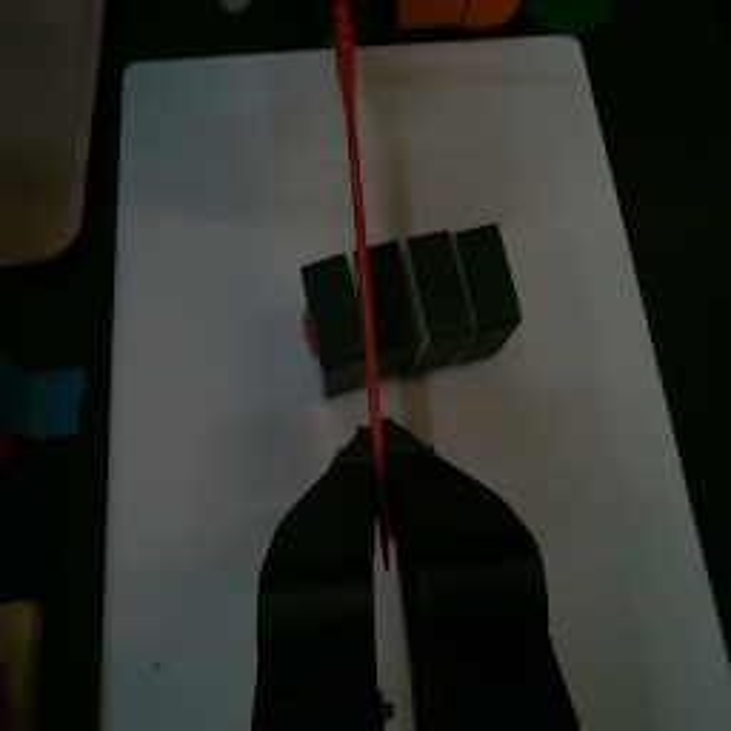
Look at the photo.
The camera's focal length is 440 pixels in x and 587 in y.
pixel (464, 41) z distance from camera (centimetres) = 27.4
nearer the camera, pixel (592, 435) or pixel (492, 149) = pixel (592, 435)
measured depth of pixel (95, 324) (centimetres) = 23.3
depth gap pixel (255, 204) vs pixel (101, 661) (centimetres) = 4.5
